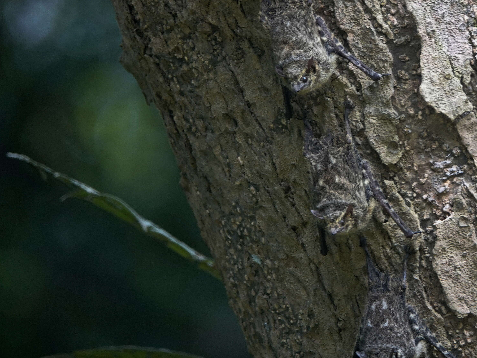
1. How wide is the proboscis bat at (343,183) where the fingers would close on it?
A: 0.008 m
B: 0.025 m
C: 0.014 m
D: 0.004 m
B
